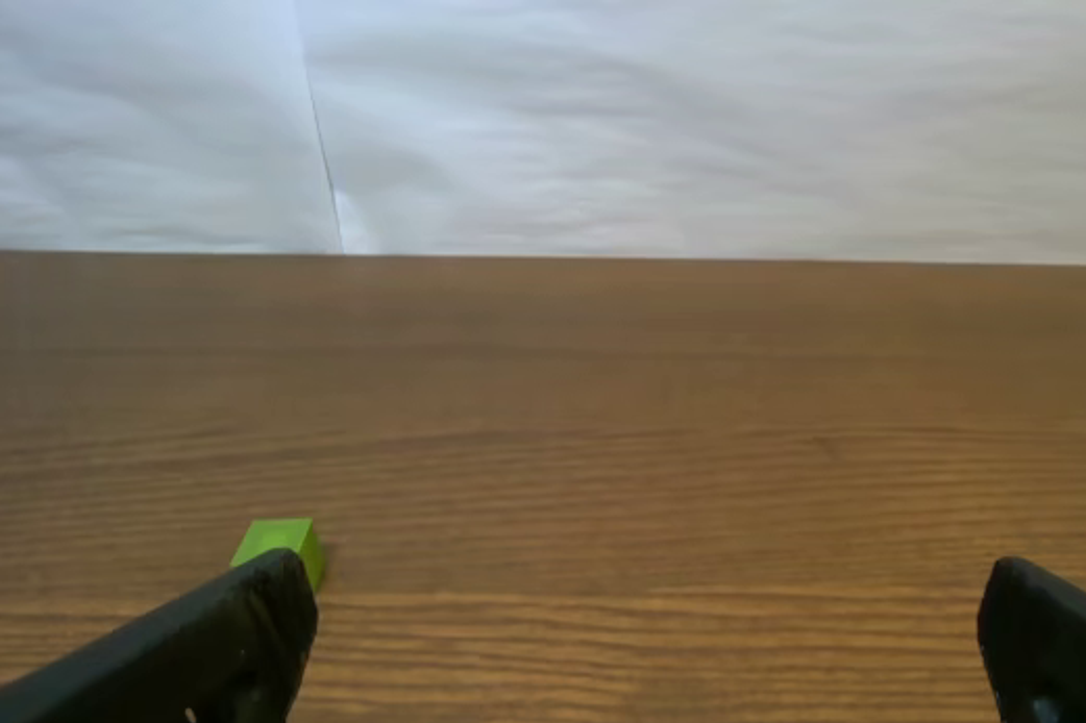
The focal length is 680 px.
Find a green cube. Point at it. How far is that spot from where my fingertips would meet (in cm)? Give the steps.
Where the fingertips would meet: pixel (645, 592), depth ≈ 9.9 cm
Green cube: pixel (274, 532), depth ≈ 30.4 cm
Forward = object depth - fingertip depth = 30.4 - 9.9 = 20.5 cm
Right of the fingertips ≈ -16.5 cm
Down from the fingertips ≈ 3.7 cm
Distance = √(forward² + right² + down²) = √(20.5² + (-16.5)² + 3.7²) = 26.6 cm
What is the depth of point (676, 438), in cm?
41.6
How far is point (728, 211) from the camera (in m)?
0.63
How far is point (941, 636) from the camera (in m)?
0.30
